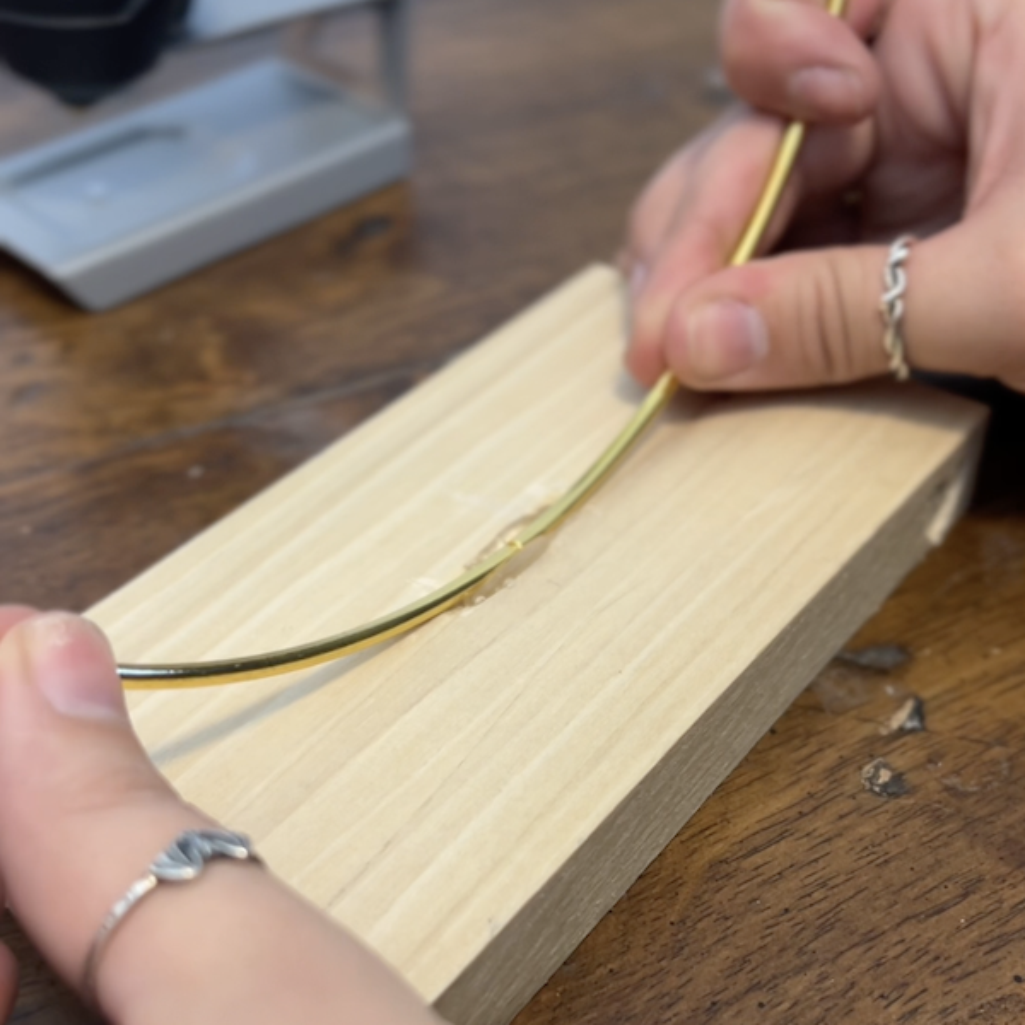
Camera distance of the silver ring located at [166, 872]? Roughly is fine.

The distance between the lens and the silver ring located at [166, 872] is 161 mm.

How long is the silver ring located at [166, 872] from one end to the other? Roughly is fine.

The longest measurement of the silver ring located at [166, 872] is around 19 mm.

